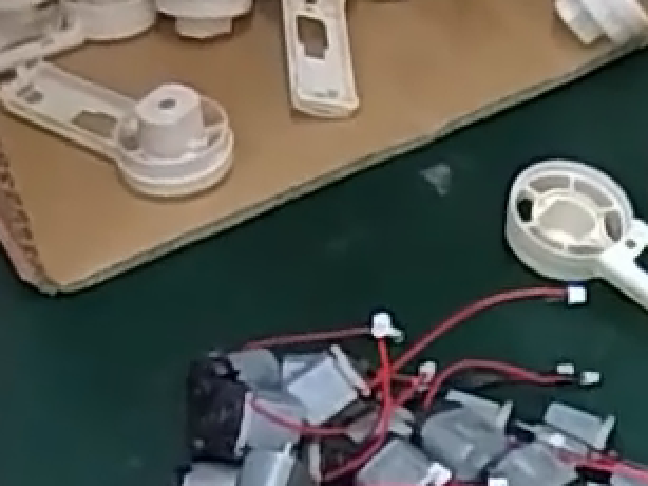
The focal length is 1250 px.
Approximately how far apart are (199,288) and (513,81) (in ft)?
0.481

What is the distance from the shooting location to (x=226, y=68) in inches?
19.27

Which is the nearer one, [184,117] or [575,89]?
[184,117]

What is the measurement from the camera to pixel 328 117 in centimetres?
45.9

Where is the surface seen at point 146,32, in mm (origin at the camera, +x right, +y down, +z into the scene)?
(-69, -82, 495)

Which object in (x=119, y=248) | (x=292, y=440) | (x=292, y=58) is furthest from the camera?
(x=292, y=58)

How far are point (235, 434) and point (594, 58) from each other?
233 millimetres

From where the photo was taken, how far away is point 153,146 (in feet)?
1.401

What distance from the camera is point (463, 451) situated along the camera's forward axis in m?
0.320

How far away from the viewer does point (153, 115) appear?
1.397ft

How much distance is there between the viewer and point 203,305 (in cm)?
41.1

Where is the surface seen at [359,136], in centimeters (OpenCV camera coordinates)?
(1.3, -3.9, 45.7)

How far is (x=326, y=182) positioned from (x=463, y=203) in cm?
4.9

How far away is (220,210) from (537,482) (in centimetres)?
16.4

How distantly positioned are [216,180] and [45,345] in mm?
80

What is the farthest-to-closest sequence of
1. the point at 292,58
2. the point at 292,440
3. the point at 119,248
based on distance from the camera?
1. the point at 292,58
2. the point at 119,248
3. the point at 292,440

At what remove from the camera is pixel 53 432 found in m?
0.380

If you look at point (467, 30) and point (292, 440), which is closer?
point (292, 440)

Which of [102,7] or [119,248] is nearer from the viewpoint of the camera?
[119,248]

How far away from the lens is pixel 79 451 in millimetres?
375

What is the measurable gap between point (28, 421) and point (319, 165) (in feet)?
0.434

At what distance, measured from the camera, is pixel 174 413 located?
0.379 meters

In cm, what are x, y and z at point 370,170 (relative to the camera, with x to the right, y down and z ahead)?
(1.7, -2.6, 44.8)
